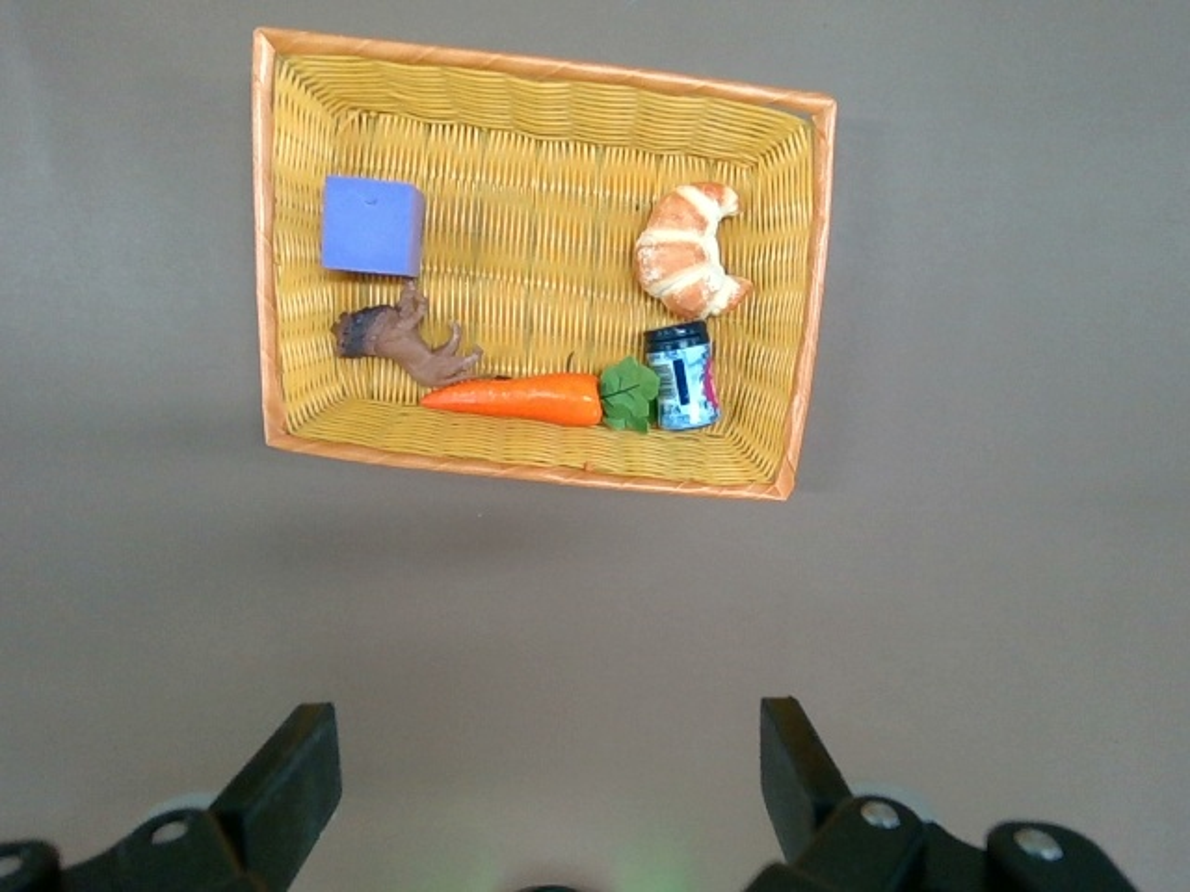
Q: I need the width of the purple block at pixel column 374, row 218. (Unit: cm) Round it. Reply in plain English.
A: From the image, the width of the purple block at pixel column 374, row 218 is estimated at 6 centimetres.
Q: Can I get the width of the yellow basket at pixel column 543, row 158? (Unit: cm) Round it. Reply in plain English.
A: The yellow basket at pixel column 543, row 158 is approximately 39 centimetres in width.
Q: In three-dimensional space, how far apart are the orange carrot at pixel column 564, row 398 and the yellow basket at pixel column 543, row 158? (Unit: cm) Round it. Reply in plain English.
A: The direct distance between the orange carrot at pixel column 564, row 398 and the yellow basket at pixel column 543, row 158 works out to 18 centimetres.
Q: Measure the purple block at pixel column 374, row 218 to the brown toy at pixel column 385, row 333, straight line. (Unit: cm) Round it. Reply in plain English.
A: The distance from the purple block at pixel column 374, row 218 to the brown toy at pixel column 385, row 333 is 9 centimetres.
